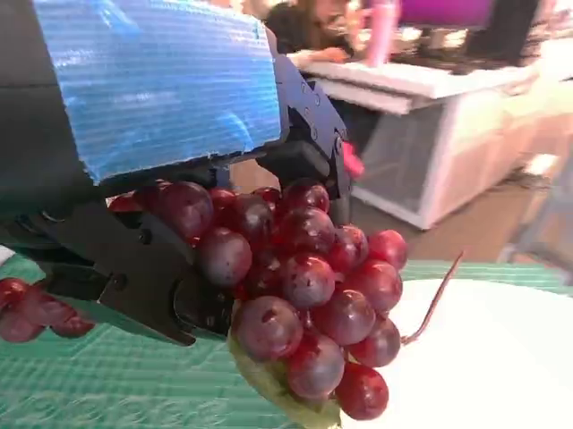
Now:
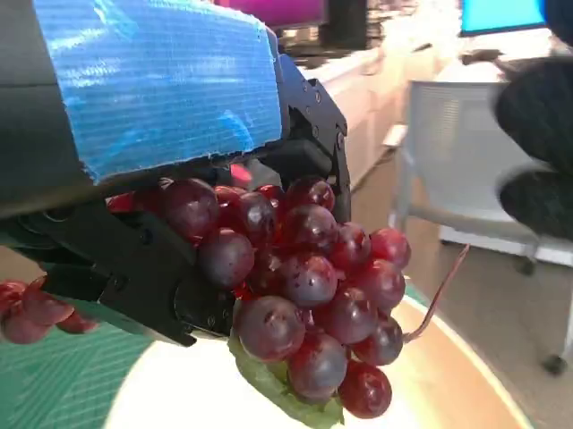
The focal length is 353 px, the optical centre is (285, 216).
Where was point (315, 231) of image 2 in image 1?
moved
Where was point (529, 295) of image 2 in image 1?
out of view
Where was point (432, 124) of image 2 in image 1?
out of view
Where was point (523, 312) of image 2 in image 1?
out of view
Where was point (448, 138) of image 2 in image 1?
out of view
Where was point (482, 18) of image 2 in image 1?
out of view
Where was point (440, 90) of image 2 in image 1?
out of view
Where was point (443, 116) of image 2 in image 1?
out of view
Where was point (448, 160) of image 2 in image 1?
out of view
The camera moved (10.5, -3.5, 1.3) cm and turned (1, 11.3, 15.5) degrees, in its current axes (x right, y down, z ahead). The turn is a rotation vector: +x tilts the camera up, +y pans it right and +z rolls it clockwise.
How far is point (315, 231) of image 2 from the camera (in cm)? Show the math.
In image 1: it moved, so can't triangulate
Estimated depth ≈ 10.5 cm
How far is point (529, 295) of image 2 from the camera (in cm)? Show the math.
In image 1: out of view, so can't triangulate
Estimated depth ≈ 140.0 cm
